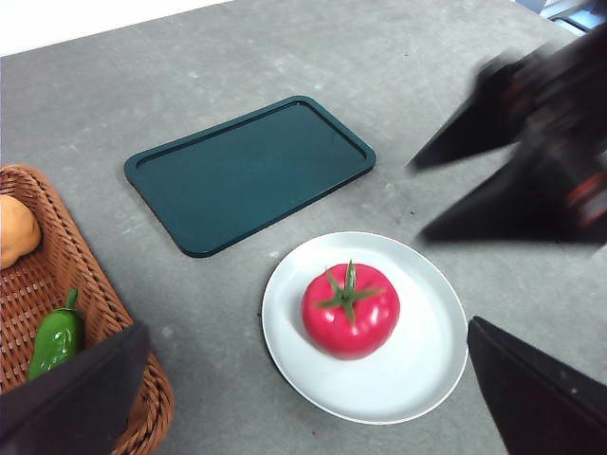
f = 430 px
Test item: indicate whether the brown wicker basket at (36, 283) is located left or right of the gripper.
Left.
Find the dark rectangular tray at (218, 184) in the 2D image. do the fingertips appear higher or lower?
Lower.
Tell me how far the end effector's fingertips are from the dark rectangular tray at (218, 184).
Roughly 0.389 metres.
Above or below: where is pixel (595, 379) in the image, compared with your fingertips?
Below.
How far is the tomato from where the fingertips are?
Roughly 0.238 metres.
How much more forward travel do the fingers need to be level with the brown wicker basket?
Roughly 0.234 metres.
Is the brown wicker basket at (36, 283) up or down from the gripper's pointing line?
Down.
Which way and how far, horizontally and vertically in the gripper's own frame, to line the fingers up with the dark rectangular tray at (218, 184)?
Left by 0.106 metres / down by 0.054 metres.
